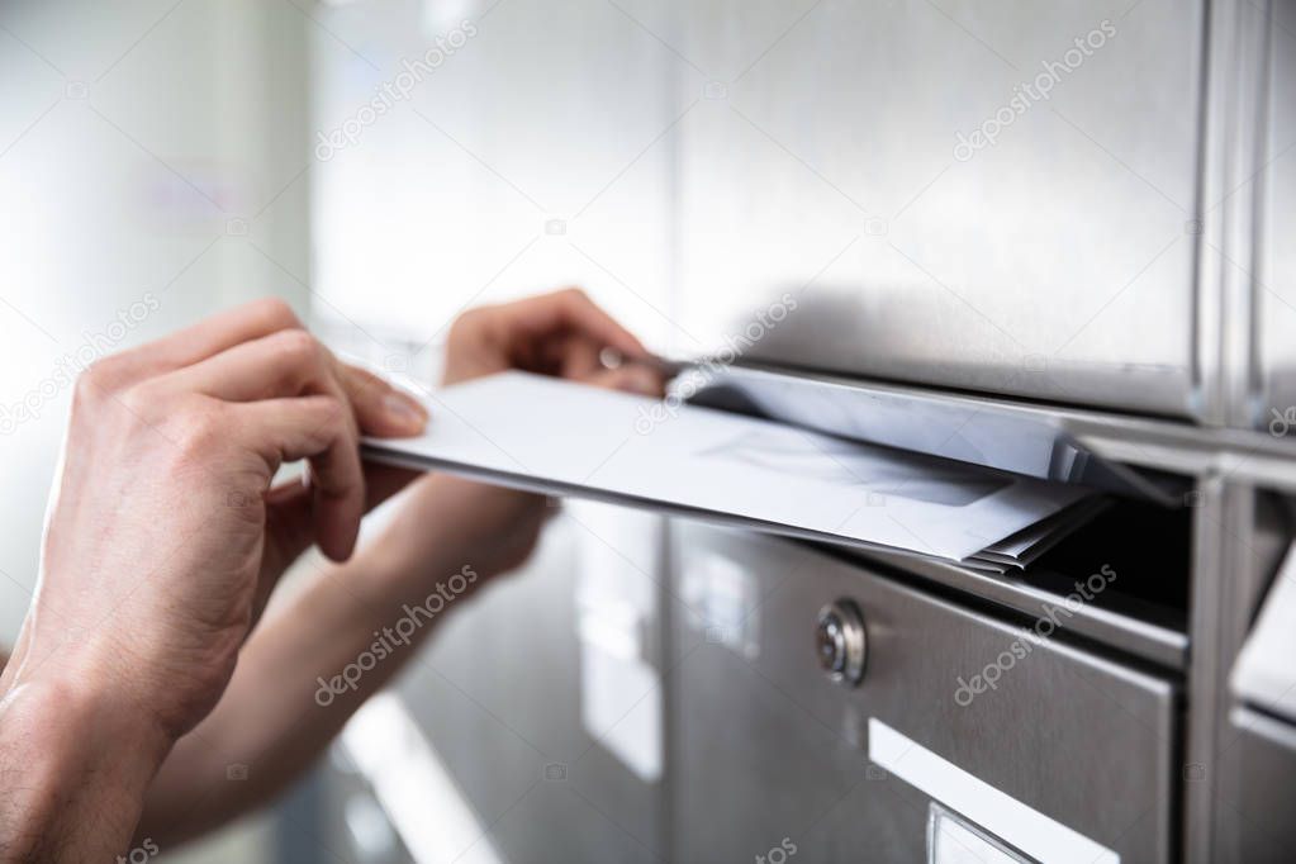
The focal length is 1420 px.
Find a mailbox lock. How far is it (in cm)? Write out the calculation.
Position in the image: (841, 642)
Endpoints: (839, 599), (846, 686)
Size in the image = sqrt((846 - 839)^2 + (686 - 599)^2) = 87 px
Physical size: about 2.2 cm
Distance = focal length * physical size / size in the image = 1420 * 2.2 / 87 = 35.9 cm
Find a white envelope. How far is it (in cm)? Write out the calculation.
Position in the image: (717, 465)
Endpoints: (370, 440), (1085, 497)
Size in the image = sqrt((1085 - 370)^2 + (497 - 440)^2) = 717 px
Physical size: about 17.9 cm
Distance = focal length * physical size / size in the image = 1420 * 17.9 / 717 = 35.5 cm
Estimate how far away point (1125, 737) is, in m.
0.294
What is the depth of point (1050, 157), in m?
0.305
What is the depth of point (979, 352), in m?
0.322
